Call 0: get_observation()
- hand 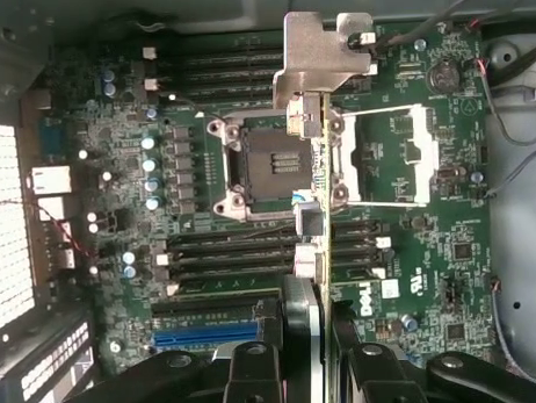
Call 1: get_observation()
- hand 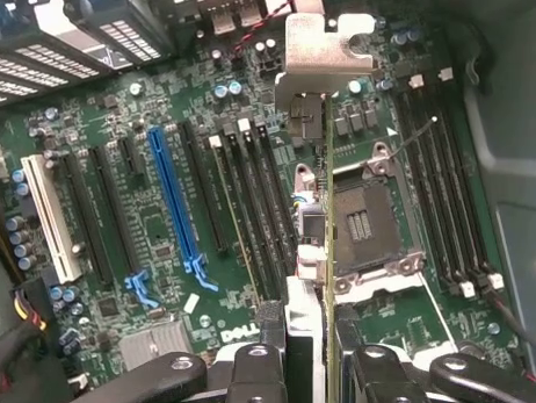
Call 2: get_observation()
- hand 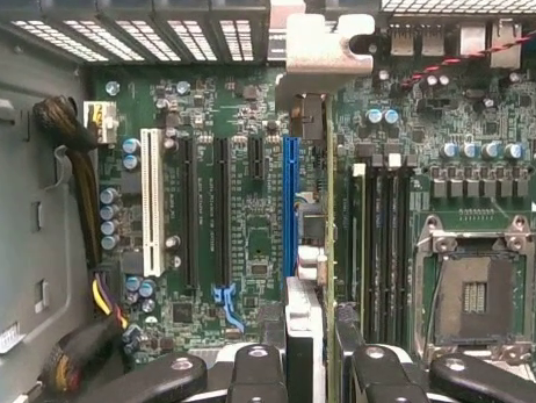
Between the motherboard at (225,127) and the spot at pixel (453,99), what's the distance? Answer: approximately 139 millimeters
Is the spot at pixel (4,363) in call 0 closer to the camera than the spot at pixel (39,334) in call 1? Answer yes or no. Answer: yes
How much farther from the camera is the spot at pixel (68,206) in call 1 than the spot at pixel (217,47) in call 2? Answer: 89 millimeters
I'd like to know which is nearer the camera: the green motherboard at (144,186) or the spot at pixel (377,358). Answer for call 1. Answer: the spot at pixel (377,358)
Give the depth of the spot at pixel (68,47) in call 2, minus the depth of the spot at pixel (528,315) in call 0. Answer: -121 millimeters
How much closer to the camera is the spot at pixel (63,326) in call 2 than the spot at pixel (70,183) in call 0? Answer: 44 millimeters
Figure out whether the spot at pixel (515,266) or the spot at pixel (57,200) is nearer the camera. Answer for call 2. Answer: the spot at pixel (57,200)
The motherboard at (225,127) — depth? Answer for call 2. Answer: approximately 273 millimeters
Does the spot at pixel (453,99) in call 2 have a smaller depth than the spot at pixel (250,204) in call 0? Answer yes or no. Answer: yes
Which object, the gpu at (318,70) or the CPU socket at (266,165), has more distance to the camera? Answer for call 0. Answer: the CPU socket
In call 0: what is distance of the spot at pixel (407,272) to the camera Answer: approximately 324 millimeters
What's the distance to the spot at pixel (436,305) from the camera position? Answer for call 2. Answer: approximately 283 millimeters
